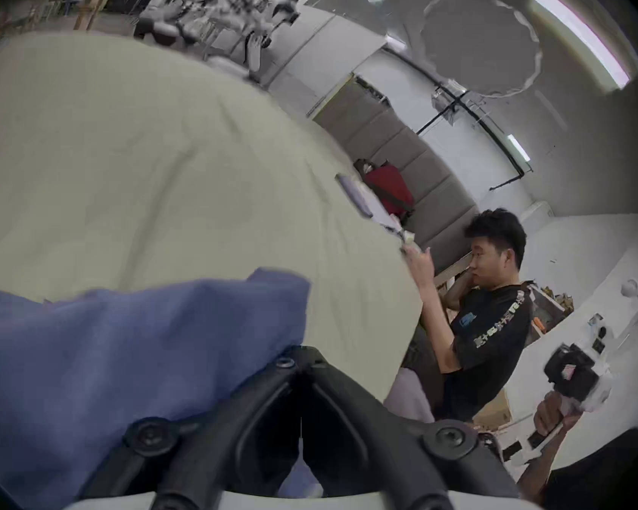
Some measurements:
> What's the range from the camera to point (x=391, y=359)? Round it.
Roughly 0.29 metres.
> What's the range from the camera to point (x=257, y=172)? Round it.
Roughly 0.31 metres.
> What's the range from the camera to point (x=268, y=212)? Round it.
Roughly 0.27 metres.
> What's the range from the camera to point (x=356, y=186)? Round it.
Roughly 0.75 metres.
